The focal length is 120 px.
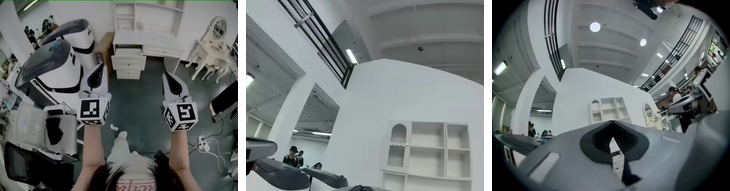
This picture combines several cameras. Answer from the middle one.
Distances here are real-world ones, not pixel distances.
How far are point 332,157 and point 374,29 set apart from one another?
4566mm

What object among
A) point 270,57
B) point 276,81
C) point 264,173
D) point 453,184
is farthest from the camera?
point 276,81

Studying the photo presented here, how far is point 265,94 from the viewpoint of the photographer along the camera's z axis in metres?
3.001

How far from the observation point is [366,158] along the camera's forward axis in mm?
1465

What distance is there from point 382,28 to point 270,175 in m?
4.981

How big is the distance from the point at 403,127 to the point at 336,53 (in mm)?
2298

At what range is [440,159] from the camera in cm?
108.0

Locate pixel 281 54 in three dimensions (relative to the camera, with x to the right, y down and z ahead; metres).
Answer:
(-1.154, -0.648, 1.498)

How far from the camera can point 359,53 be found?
4.401 meters

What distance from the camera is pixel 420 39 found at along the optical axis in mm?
4124

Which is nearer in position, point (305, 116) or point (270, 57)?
point (270, 57)

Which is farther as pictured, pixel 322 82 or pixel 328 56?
pixel 328 56

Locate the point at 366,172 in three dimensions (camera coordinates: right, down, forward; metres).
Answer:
(0.031, 1.022, 1.324)

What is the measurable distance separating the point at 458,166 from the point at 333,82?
2.367 metres

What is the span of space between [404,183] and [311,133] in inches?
191.31

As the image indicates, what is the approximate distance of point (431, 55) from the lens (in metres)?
4.322

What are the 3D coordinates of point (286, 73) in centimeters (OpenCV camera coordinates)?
(-155.3, -51.1, 215.9)

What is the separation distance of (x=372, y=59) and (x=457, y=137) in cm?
373.3

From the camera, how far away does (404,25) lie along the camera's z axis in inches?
157.34

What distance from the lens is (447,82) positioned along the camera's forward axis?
176.1 cm

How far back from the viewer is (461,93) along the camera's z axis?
153.9 centimetres

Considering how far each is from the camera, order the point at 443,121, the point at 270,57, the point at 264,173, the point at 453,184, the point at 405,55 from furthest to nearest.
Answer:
the point at 405,55 → the point at 270,57 → the point at 443,121 → the point at 453,184 → the point at 264,173

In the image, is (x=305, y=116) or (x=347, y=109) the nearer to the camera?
(x=347, y=109)
